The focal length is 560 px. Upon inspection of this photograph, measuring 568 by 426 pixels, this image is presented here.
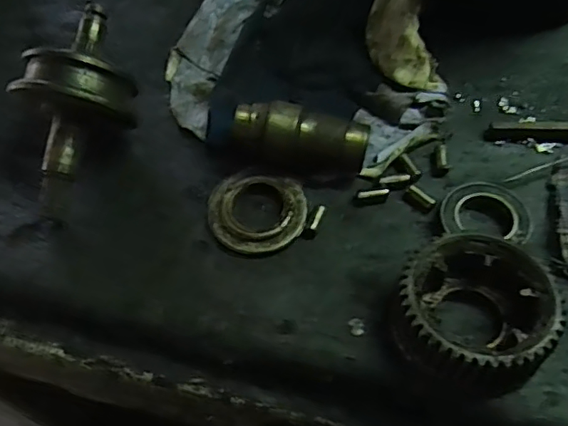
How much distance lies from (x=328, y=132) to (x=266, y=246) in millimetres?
65

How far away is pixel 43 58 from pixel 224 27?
11.4 centimetres

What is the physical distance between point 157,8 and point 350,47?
0.134m

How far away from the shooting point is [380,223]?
28.3 cm

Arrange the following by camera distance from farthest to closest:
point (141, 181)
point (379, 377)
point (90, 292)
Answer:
point (141, 181), point (90, 292), point (379, 377)

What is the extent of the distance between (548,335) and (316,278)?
0.100 metres

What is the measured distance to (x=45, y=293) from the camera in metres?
0.273

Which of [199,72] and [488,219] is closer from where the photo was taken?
[488,219]

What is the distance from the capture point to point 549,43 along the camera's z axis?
33.5 cm

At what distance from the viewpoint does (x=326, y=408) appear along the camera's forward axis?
256 millimetres

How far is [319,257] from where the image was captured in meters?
0.274

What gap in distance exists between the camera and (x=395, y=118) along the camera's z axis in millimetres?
309

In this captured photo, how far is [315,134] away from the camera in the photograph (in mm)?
280

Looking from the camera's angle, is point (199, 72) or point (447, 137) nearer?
point (447, 137)

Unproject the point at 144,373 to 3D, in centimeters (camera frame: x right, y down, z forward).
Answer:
(-6.8, 7.9, 26.9)

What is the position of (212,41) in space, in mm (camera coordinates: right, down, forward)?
(-45, -105, 343)

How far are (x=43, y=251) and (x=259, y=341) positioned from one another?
0.399ft

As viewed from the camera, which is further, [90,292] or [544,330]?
[90,292]

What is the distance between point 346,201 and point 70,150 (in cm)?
14.5

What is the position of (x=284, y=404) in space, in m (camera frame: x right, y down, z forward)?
(0.000, 0.089, 0.259)

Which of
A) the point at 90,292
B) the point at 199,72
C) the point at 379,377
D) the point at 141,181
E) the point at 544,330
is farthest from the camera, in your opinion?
the point at 199,72

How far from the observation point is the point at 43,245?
28.1 cm

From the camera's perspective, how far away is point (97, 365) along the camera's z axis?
27.3cm
